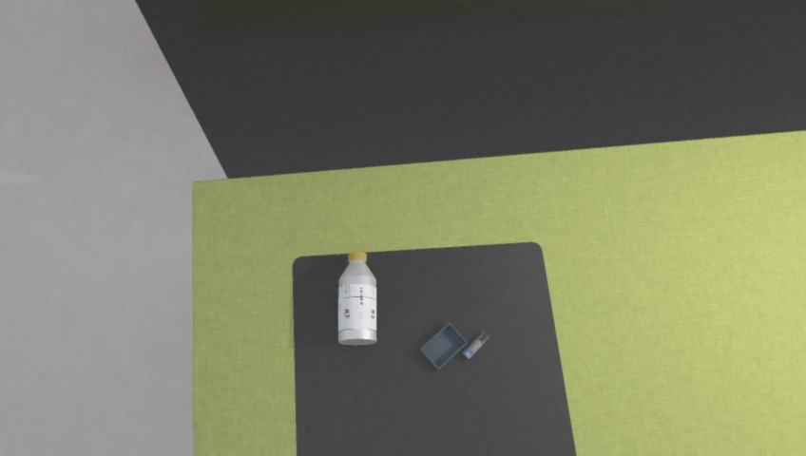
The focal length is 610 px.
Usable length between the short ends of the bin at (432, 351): 6.2 cm
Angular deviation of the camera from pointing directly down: 20°
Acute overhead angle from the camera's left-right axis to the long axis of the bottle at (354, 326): 89°
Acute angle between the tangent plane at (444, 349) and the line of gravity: 90°
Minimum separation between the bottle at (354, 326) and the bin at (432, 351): 7.3 cm
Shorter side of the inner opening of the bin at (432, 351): 4.0 cm
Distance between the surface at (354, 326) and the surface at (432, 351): 14.5 cm
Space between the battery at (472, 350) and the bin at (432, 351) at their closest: 0.5 cm
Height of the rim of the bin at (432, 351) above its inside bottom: 1.6 cm
